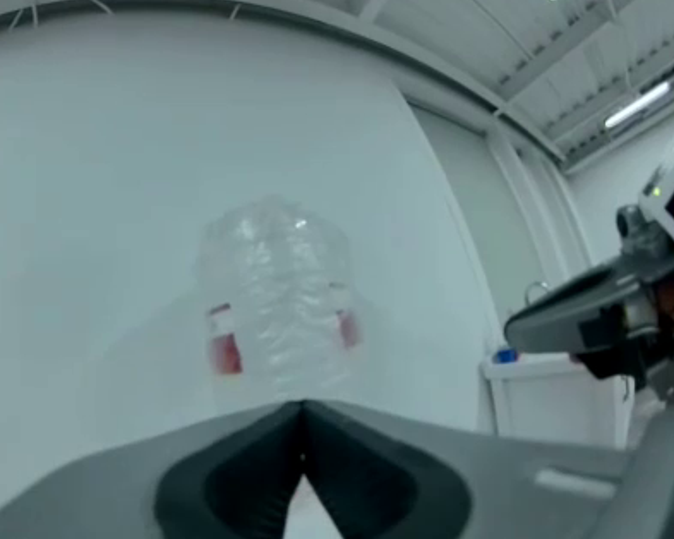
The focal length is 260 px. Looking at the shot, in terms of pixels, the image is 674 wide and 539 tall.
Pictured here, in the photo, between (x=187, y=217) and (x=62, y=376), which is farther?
(x=187, y=217)

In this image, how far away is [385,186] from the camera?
3.525 ft

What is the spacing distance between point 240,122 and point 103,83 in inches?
22.75

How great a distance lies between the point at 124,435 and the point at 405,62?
2522mm

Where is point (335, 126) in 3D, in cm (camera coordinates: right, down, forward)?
(0.8, -63.0, 106.6)

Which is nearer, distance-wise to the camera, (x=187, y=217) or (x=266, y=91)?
(x=187, y=217)

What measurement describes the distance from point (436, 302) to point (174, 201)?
0.965 metres

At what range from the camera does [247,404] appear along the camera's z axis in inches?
12.35

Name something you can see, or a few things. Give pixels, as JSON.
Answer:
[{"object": "clear bottle", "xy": [276, 289]}]

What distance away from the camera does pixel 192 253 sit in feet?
1.978

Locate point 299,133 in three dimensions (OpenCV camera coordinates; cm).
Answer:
(-13.4, -53.8, 94.4)

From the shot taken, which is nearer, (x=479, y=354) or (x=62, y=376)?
(x=62, y=376)

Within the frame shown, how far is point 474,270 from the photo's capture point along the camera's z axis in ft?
3.975

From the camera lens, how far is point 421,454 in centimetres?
6.6

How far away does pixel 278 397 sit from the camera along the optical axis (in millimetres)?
328

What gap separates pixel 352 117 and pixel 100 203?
1.108m

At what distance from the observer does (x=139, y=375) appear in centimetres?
44.8

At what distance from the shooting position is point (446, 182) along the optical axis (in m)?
1.341
